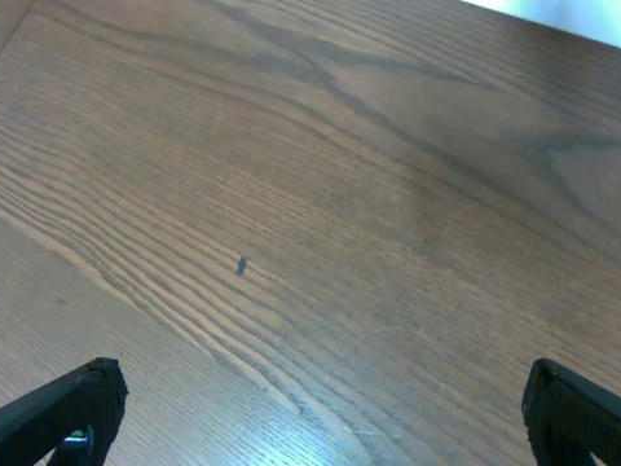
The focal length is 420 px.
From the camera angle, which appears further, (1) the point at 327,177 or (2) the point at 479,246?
(1) the point at 327,177

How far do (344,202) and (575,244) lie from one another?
0.169m

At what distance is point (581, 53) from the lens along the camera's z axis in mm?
323

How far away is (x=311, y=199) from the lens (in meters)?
0.342

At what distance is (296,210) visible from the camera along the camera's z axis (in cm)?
34.2

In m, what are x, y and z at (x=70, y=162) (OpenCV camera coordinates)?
(-0.229, -0.067, 0.401)

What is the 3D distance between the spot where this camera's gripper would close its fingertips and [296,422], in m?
0.234

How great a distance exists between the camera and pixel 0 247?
0.395 metres

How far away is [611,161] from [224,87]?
31.9 cm

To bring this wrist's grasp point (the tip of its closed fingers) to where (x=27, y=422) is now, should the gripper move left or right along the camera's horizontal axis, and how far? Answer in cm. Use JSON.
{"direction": "left", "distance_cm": 4.5}

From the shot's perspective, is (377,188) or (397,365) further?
(377,188)

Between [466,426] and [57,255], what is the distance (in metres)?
0.365

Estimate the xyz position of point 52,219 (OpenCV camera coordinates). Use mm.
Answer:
(-239, -13, 390)

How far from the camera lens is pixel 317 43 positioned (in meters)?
0.375

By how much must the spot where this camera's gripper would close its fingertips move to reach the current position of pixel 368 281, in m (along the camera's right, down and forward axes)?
(0.043, 0.003, 0.222)

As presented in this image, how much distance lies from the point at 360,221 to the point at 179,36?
0.259m

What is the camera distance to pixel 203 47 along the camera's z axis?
1.311ft

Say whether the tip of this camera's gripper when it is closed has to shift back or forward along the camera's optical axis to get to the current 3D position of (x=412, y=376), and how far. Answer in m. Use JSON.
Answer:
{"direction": "forward", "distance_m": 0.200}

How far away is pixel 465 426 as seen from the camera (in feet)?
0.922

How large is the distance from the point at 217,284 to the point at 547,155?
273mm

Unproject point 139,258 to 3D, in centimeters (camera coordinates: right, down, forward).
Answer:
(-14.7, 2.2, 36.2)

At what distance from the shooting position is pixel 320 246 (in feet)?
1.086

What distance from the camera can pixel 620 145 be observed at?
11.87 inches

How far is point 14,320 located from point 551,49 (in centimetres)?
50.9

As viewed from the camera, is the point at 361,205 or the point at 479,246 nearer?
the point at 479,246
